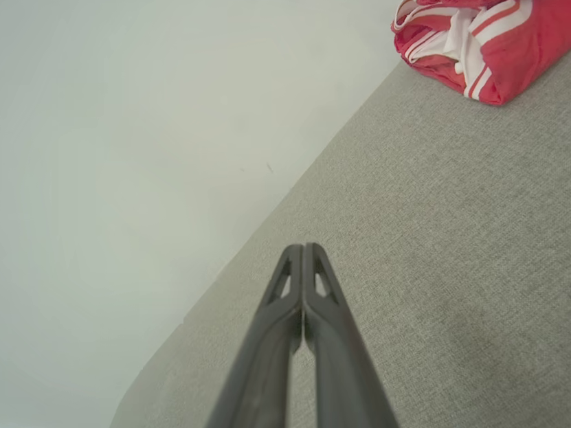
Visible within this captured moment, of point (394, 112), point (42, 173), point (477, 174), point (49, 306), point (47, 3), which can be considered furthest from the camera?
point (49, 306)

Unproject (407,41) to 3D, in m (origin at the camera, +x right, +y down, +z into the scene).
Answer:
(0.118, -0.167, 0.327)

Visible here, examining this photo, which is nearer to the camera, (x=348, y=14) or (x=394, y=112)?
(x=394, y=112)

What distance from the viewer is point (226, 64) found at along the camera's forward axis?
548 mm

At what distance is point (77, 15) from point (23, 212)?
365 mm

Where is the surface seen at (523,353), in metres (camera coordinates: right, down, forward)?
(0.103, 0.060, 0.130)

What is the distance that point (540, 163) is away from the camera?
0.17m

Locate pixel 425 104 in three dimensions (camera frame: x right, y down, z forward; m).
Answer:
(0.129, -0.101, 0.306)

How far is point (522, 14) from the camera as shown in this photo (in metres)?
0.21

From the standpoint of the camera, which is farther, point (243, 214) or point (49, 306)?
point (49, 306)

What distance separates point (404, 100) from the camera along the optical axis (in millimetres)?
350

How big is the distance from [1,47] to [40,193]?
9.23 inches

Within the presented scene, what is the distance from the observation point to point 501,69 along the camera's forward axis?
7.85 inches

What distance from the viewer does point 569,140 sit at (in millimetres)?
165

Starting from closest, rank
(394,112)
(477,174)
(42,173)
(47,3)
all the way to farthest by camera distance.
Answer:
(477,174) → (394,112) → (47,3) → (42,173)

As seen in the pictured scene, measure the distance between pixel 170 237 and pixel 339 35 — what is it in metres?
0.47

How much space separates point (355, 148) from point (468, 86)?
0.17 metres

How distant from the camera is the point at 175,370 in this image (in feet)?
1.50

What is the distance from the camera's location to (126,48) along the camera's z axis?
538mm

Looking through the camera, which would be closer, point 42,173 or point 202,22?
point 202,22

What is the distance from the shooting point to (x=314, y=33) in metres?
0.53

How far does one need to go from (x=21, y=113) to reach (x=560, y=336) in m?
0.73

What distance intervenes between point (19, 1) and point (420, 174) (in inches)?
23.57
